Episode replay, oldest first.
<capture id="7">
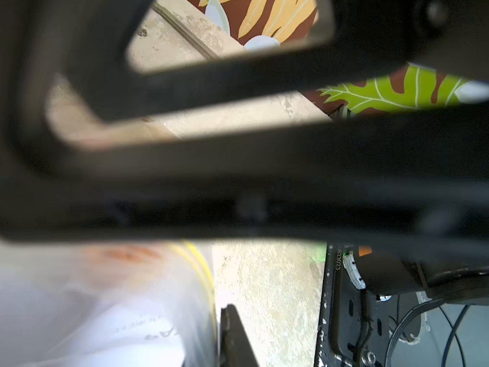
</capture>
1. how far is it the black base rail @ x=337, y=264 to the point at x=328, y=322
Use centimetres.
6.4cm
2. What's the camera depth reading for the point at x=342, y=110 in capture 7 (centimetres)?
49.8cm
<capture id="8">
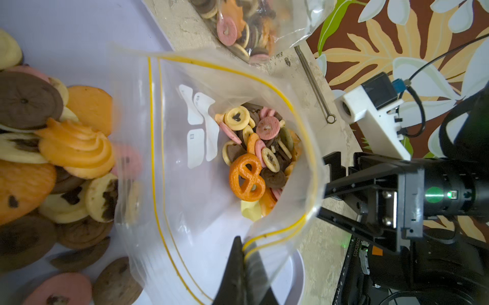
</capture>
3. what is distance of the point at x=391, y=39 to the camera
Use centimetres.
38.6cm
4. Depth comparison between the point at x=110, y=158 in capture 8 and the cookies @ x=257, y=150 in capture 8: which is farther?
the cookies @ x=257, y=150 in capture 8
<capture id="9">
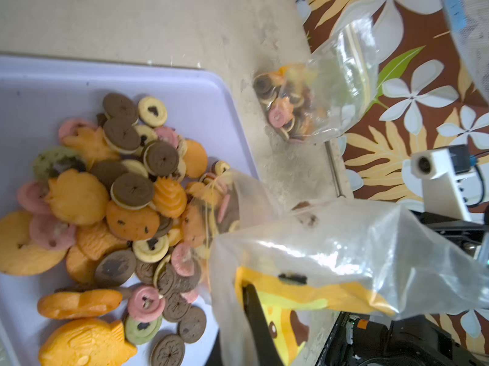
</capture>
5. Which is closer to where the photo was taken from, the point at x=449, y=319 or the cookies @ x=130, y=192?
the cookies @ x=130, y=192
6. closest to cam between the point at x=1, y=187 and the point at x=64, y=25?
the point at x=1, y=187
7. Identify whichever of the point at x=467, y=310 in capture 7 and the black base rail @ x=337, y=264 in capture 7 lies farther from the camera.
the point at x=467, y=310 in capture 7
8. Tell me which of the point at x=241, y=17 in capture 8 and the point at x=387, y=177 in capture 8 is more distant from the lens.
the point at x=241, y=17 in capture 8
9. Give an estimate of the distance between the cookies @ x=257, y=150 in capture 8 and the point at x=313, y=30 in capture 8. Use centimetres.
18.0cm
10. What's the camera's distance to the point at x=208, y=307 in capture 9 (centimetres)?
23.1cm
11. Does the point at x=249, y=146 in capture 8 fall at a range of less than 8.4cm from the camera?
no
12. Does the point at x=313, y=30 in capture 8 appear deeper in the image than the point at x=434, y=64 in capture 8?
no
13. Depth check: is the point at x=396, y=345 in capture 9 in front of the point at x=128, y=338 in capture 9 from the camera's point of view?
no
